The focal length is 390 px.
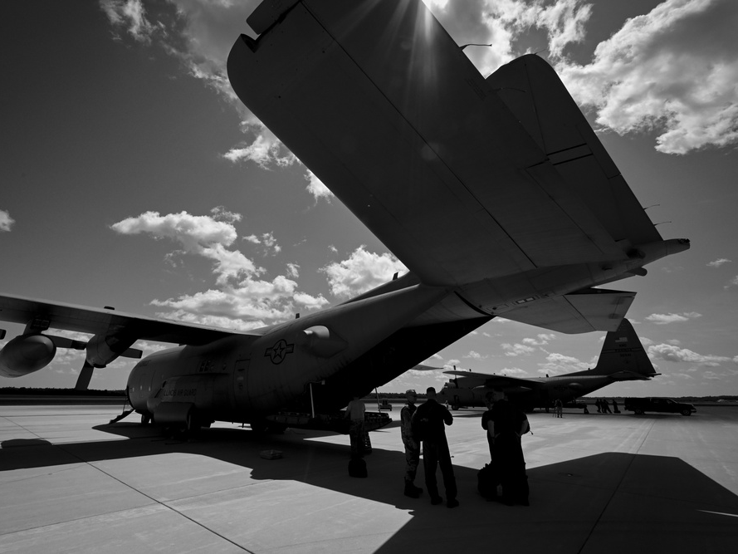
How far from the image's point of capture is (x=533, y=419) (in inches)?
870

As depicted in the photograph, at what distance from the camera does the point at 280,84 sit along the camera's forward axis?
3793mm

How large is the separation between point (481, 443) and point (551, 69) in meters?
9.41

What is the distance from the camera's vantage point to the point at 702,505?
16.9 feet

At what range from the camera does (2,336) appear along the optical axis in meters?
9.62

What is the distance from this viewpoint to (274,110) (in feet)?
13.2

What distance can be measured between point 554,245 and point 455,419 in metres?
19.6

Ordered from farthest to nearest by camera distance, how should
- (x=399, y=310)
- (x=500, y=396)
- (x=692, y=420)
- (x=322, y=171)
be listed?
(x=692, y=420) > (x=399, y=310) > (x=500, y=396) > (x=322, y=171)

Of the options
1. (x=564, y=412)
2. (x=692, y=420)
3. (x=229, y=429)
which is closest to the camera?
(x=229, y=429)

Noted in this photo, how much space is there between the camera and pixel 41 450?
835 centimetres

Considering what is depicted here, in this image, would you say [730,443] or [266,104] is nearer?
[266,104]

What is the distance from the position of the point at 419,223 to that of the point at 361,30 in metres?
2.31

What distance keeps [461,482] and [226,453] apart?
211 inches

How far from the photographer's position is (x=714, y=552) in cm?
355

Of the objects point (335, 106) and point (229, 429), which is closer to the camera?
point (335, 106)

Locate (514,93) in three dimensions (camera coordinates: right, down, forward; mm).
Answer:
(1750, -2217, 4795)

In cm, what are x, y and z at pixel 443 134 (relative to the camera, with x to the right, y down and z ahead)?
(72, -138, 380)

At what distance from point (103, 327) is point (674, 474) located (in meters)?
13.5

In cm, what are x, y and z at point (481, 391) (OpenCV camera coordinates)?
(829, 846, 2912)

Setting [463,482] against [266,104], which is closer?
[266,104]

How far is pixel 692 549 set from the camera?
362 cm

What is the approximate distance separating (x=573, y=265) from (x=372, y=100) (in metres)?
4.15

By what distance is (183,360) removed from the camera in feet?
42.3
